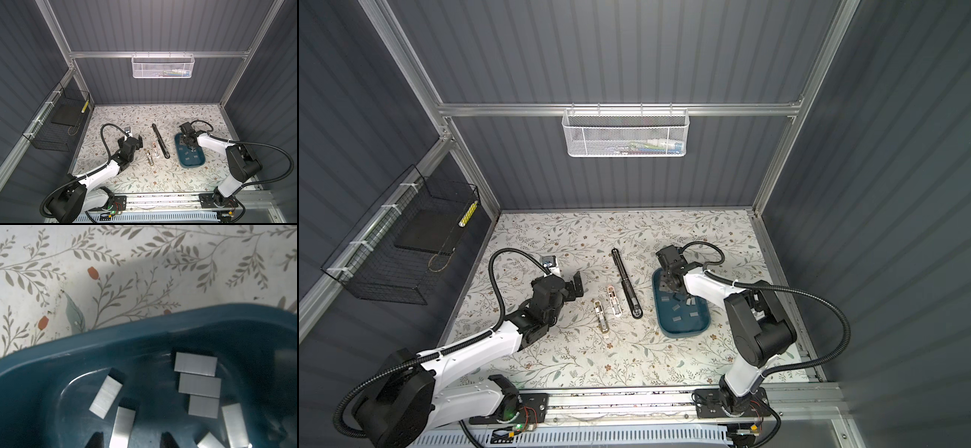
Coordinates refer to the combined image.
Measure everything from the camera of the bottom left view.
gripper line to the blue tray seen at x=80, y=347, vertical (wrist cam): up 2 in
the blue tray seen at x=80, y=347 left/right of gripper: left
